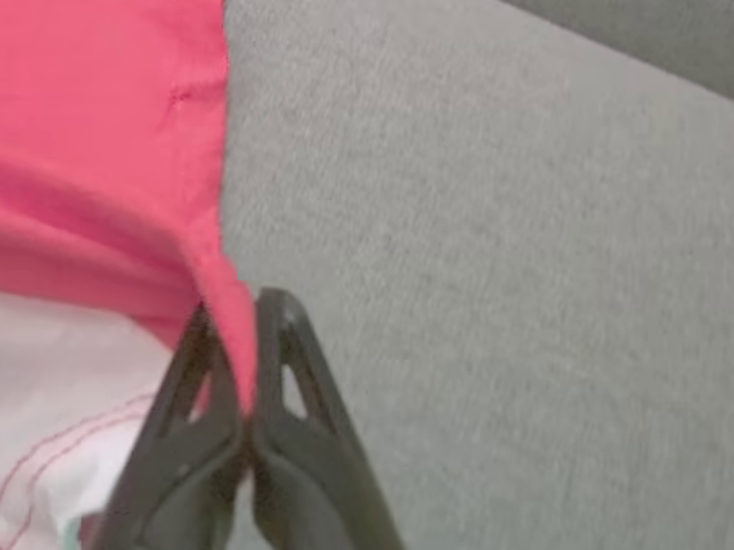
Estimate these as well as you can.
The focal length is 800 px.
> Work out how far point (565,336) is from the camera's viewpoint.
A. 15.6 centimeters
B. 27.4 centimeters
B. 27.4 centimeters
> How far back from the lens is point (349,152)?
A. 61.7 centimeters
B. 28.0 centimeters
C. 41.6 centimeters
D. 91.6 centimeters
B. 28.0 centimeters
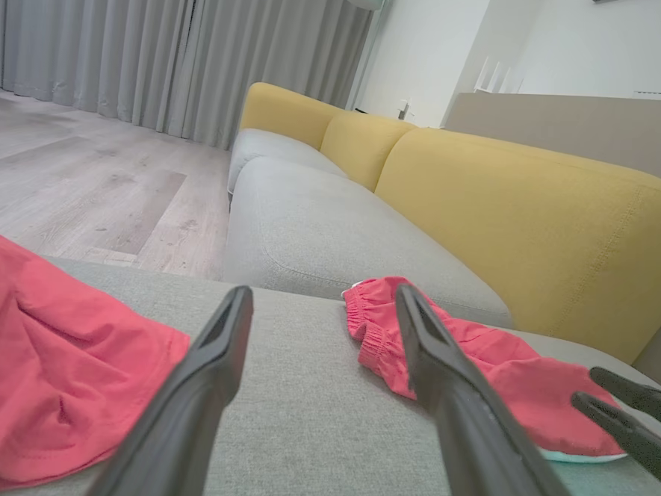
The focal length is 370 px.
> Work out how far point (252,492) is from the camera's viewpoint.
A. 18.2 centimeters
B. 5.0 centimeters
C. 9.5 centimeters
A. 18.2 centimeters
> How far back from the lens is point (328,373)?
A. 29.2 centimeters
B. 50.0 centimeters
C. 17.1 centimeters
A. 29.2 centimeters
